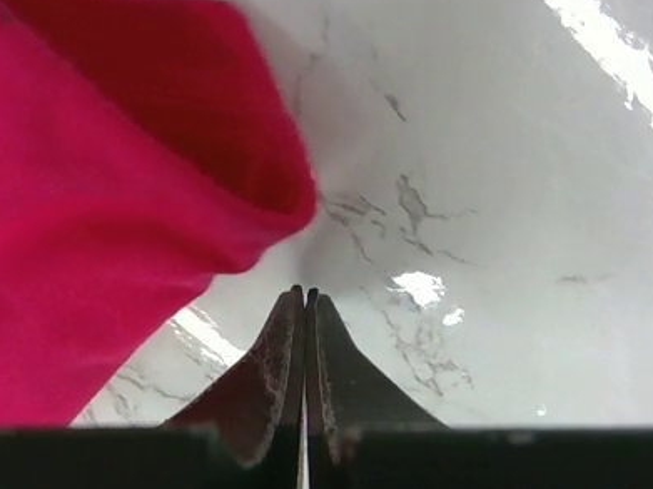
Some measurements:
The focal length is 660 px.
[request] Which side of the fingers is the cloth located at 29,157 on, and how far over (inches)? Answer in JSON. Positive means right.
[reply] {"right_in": -2.3}
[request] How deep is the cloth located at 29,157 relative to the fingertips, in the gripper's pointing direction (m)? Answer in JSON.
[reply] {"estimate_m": 0.020}
